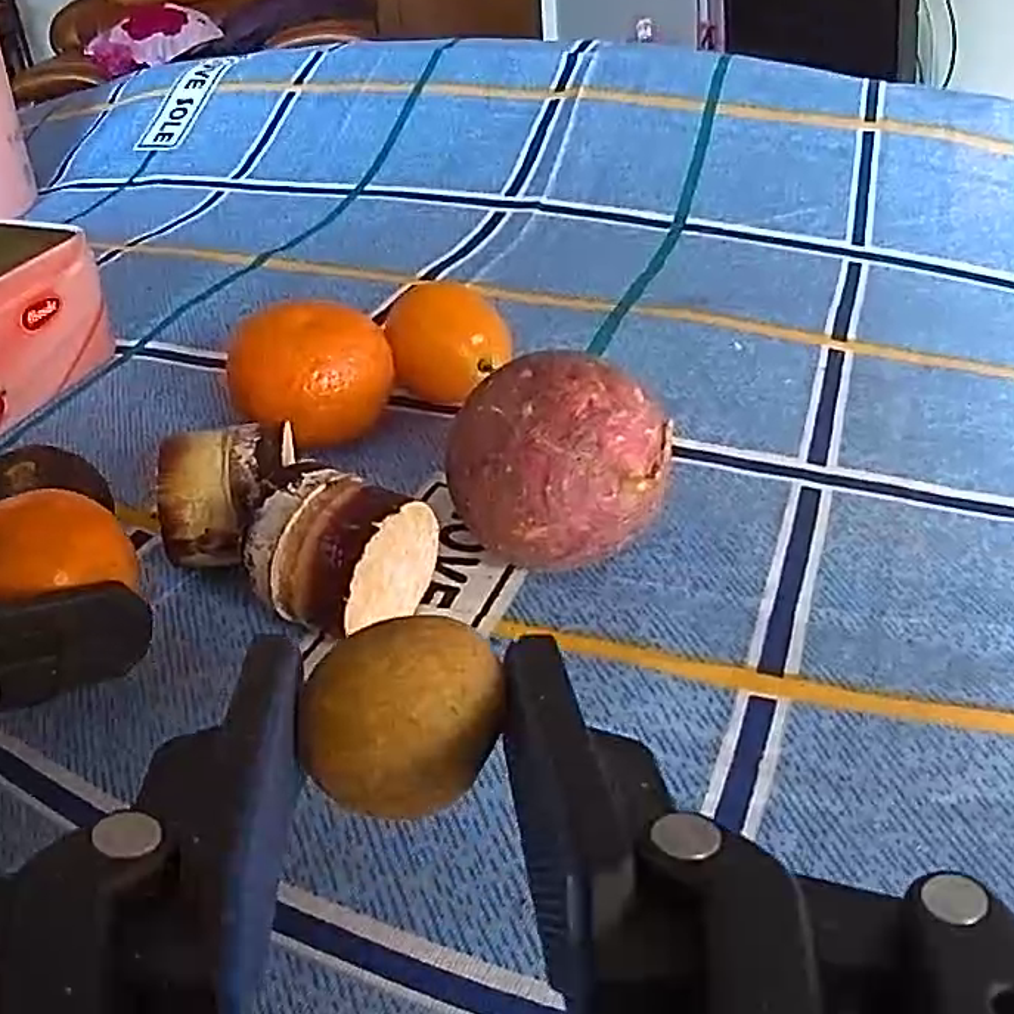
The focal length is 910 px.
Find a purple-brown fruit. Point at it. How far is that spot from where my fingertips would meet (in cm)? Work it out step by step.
Where the fingertips would meet: pixel (402, 678), depth ≈ 12.9 cm
Purple-brown fruit: pixel (560, 446), depth ≈ 18.3 cm
Forward = object depth − fingertip depth = 18.3 − 12.9 = 5.4 cm
Right of the fingertips ≈ 3.2 cm
Down from the fingertips ≈ -3.3 cm
Distance = √(forward² + right² + down²) = √(5.4² + 3.2² + (-3.3)²) = 7.1 cm
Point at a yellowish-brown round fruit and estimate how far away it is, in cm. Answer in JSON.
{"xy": [403, 706], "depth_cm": 10.7}
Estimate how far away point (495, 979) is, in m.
0.124
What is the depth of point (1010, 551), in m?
0.185
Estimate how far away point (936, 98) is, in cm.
35.7
